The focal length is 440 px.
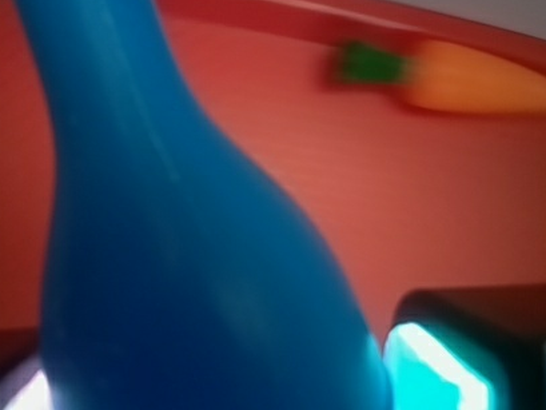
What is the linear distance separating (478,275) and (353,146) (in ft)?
0.276

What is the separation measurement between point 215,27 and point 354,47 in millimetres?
63

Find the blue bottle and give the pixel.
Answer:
(178, 243)

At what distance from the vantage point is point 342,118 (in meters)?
0.202

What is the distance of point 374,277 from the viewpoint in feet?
0.658

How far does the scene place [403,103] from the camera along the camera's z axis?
0.207 m

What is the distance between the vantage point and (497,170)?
0.213 m

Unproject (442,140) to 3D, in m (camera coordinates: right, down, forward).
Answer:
(0.079, -0.030, 0.209)

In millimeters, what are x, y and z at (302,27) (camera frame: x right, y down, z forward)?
(14, -79, 194)

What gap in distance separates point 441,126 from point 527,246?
0.072 meters

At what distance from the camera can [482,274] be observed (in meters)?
0.211

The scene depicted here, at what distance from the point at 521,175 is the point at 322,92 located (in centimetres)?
10.5

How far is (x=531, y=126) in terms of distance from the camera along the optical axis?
0.218 m

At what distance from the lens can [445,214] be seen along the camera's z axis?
207 mm

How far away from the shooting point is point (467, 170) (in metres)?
0.210
